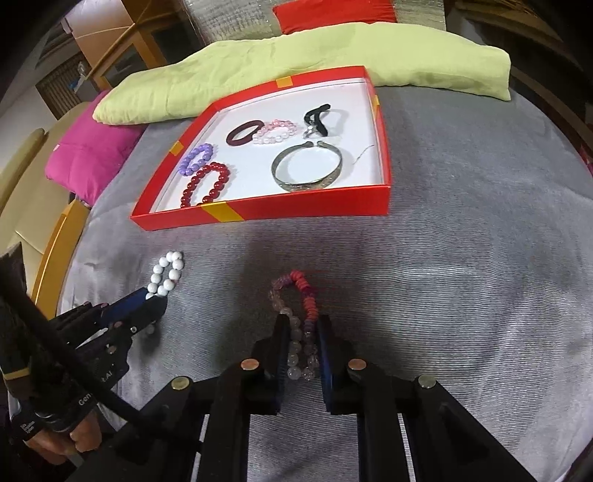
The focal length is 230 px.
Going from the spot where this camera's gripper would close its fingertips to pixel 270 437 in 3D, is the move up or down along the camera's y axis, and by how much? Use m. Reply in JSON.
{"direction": "down", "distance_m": 0.067}

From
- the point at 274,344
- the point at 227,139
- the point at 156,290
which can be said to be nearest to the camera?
the point at 274,344

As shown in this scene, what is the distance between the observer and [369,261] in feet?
0.448

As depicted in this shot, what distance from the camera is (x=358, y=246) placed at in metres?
0.143

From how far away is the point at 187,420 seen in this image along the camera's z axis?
5.4cm

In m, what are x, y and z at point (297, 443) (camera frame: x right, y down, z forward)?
(-0.002, 0.103, 0.099)

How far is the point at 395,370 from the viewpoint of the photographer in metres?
0.104

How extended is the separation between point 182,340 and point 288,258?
0.100 metres

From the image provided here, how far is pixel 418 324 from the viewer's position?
111mm

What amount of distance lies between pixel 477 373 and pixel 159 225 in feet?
0.961

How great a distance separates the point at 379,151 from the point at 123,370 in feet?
0.840

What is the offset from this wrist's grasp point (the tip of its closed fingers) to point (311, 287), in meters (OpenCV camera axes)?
(0.006, -0.021, 0.009)

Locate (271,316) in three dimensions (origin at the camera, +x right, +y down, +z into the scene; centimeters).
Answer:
(-1.8, 3.4, 13.7)

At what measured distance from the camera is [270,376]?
0.075 metres

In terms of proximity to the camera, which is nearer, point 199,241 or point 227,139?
point 199,241

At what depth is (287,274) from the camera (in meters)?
0.147

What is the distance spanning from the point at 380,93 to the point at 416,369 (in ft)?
1.079

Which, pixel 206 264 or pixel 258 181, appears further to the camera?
pixel 258 181

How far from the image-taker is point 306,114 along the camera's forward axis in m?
0.223

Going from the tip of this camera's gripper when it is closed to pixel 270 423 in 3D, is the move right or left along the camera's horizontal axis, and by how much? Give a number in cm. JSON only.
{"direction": "left", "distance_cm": 1.8}

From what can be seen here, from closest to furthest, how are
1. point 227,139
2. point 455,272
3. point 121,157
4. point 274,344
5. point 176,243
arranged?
point 274,344 → point 455,272 → point 176,243 → point 227,139 → point 121,157

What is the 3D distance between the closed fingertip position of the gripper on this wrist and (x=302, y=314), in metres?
0.006

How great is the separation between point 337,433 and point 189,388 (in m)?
0.084

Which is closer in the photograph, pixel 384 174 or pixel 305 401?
pixel 305 401

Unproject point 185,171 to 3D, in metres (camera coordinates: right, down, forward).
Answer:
(-0.140, -0.109, 0.238)

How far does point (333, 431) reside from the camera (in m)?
0.098

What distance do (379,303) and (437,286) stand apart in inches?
1.48
